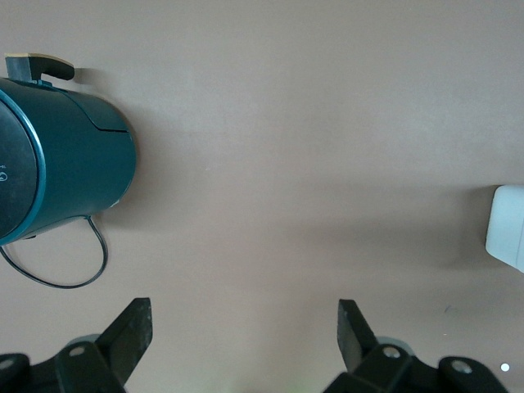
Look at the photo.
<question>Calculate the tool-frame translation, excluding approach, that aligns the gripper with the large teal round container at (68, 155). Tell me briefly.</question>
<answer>The gripper should go 249 mm left and 98 mm up.</answer>
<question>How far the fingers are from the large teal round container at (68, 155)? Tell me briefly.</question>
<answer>About 372 mm straight-line.</answer>
